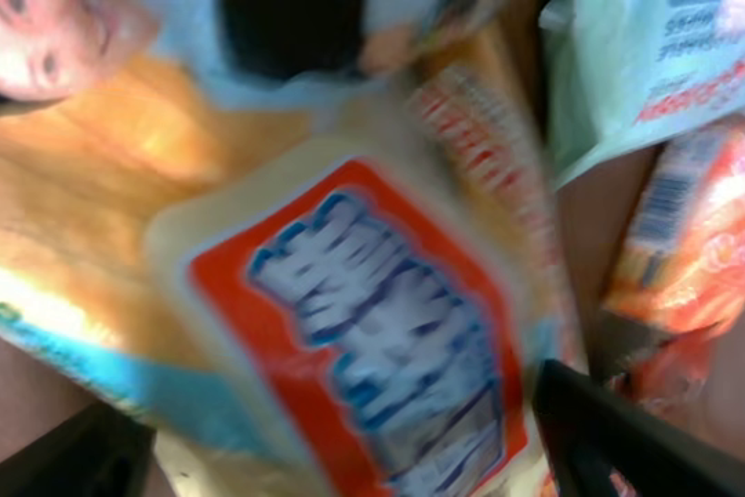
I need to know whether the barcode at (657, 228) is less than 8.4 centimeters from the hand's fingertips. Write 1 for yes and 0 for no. 0
